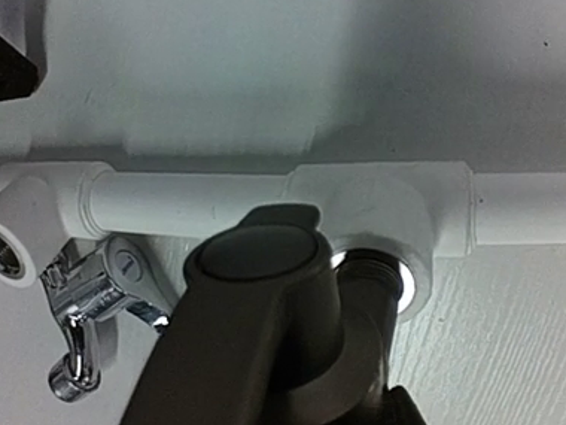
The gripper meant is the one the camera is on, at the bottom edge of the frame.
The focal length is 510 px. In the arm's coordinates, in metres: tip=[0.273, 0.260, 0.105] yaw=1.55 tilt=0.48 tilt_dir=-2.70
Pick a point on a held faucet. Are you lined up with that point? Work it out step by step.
Held faucet: pixel (370, 291)
Where the gripper would land: (331, 405)
Error right in the picture: about 0.004 m
Error up in the picture: about 0.017 m
Picture right, in the arm's axes = (cos(yaw), sin(yaw)) = (cos(1.55), sin(1.55)) = (0.021, 1.000)
Picture up, in the arm's axes = (-sin(yaw), cos(yaw)) = (-1.000, 0.021)
Move = error right * picture right + error up * picture up = 0.004 * (0.021, 1.000) + 0.017 * (-1.000, 0.021) = (-0.017, 0.004) m
New position = tip + move = (0.273, 0.260) + (-0.017, 0.004) = (0.256, 0.264) m
Distance to move = sqrt((-0.017)^2 + 0.004^2) = 0.017 m
Lined up (within 0.02 m)? 0.017 < 0.02, so yes
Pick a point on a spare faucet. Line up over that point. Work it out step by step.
Spare faucet: pixel (90, 315)
Where the gripper would land: (331, 405)
Error right in the picture: about -0.129 m
Error up in the picture: about -0.027 m, after correcting for the viewing angle (in raw pixels, the point is above the landing spot)
Picture right, in the arm's axes = (cos(yaw), sin(yaw)) = (cos(1.55), sin(1.55)) = (0.021, 1.000)
Picture up, in the arm's axes = (-sin(yaw), cos(yaw)) = (-1.000, 0.021)
Move = error right * picture right + error up * picture up = -0.129 * (0.021, 1.000) + (-0.027) * (-1.000, 0.021) = (0.024, -0.130) m
New position = tip + move = (0.273, 0.260) + (0.024, -0.130) = (0.297, 0.130) m
Distance to move = sqrt(0.024^2 + (-0.130)^2) = 0.132 m
Already lined up (within 0.02 m)? 0.132 >= 0.02, so no
